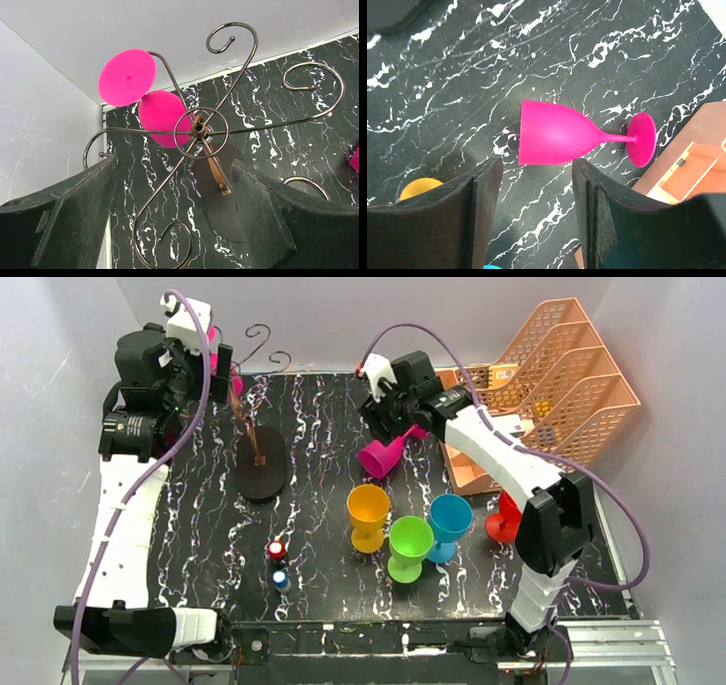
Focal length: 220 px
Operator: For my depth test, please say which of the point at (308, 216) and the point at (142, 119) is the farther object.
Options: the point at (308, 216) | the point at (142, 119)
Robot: the point at (142, 119)
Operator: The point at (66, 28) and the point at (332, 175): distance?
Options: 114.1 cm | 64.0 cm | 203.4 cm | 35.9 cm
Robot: 64.0 cm
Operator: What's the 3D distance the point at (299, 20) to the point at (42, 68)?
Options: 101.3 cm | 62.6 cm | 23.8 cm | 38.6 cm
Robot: 62.6 cm
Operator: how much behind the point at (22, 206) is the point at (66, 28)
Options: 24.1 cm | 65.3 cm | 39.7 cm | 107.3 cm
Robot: 39.7 cm
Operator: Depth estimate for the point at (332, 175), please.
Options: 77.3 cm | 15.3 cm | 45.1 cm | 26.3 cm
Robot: 45.1 cm
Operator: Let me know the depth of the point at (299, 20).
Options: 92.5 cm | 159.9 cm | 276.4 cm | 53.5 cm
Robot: 53.5 cm
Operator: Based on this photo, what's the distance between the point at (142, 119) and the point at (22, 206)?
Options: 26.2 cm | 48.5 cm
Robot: 26.2 cm
